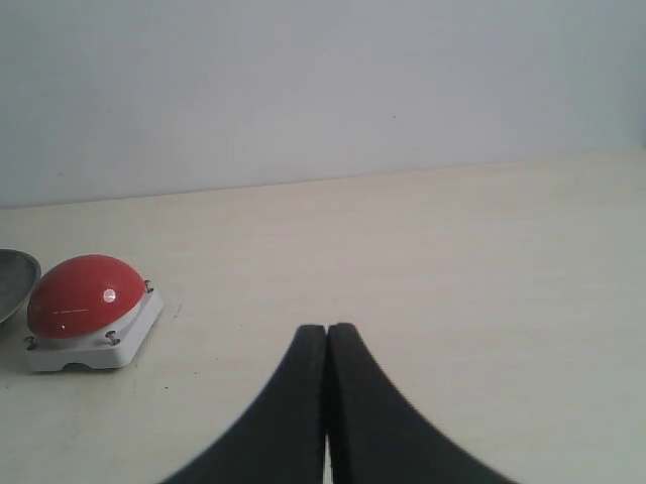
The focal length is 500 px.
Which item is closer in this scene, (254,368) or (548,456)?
(548,456)

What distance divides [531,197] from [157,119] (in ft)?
1.543

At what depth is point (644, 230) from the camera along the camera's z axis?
1.657ft

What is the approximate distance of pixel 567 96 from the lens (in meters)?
0.633

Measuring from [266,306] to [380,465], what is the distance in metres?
0.398

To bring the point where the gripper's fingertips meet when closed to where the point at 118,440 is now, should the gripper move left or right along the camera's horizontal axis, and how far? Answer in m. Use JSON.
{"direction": "left", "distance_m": 0.139}

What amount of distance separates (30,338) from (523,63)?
59.5 cm

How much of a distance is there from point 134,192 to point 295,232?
267 mm

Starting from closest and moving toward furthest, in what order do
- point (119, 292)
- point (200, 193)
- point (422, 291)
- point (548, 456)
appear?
point (548, 456) → point (119, 292) → point (422, 291) → point (200, 193)

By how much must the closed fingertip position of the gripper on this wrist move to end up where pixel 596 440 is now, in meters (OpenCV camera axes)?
(0.167, 0.100, 0.187)

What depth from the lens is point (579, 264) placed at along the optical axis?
465mm

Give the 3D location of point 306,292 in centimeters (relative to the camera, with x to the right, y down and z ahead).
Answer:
(-1.4, 6.6, 46.6)

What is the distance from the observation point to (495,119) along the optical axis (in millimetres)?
647

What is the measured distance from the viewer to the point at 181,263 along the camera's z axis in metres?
0.533

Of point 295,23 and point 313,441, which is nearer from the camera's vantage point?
point 313,441

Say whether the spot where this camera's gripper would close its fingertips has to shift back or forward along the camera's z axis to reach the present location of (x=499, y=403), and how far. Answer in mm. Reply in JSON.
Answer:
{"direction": "forward", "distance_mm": 217}

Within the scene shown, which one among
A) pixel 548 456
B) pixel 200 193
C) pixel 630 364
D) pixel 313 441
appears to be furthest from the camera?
pixel 200 193

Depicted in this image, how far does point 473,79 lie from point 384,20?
0.135 m

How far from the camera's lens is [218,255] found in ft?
1.772

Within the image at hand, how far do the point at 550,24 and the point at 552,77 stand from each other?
6.3cm

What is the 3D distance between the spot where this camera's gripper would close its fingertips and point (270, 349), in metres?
0.296

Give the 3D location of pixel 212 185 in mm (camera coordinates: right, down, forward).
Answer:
(-150, -52, 690)

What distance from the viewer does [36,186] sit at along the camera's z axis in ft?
2.254

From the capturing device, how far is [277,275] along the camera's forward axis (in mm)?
495

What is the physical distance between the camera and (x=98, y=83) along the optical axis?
24.25 inches

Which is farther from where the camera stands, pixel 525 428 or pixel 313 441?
pixel 525 428

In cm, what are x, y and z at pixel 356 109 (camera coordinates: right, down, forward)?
(4.6, -14.5, 63.7)
